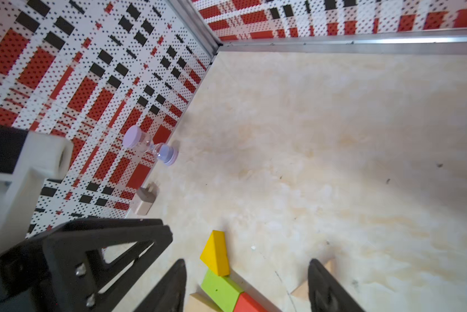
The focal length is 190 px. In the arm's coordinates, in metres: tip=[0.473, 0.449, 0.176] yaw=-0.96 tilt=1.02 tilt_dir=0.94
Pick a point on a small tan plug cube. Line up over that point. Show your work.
Small tan plug cube: at (144, 199)
Where the gripper would land: (309, 270)
Offset right in the picture ≈ -0.316 m
Offset up in the picture ≈ 0.120 m
Picture right, in the arm's axes = (cos(yaw), sin(yaw)) = (cos(-0.96), sin(-0.96)) = (0.574, -0.819)
Picture up, in the arm's axes = (-sin(yaw), cos(yaw)) = (0.819, 0.574)
Move = offset right × picture right + offset up × picture up = -0.316 × (0.574, -0.819) + 0.120 × (0.819, 0.574) = (-0.083, 0.328) m
Target = tip + move = (0.473, 0.449) + (-0.083, 0.328) = (0.390, 0.777) m
Length of the move = √((-0.083)² + 0.328²) = 0.338 m
Lined up already (within 0.02 m)? 0.338 ≥ 0.02, so no
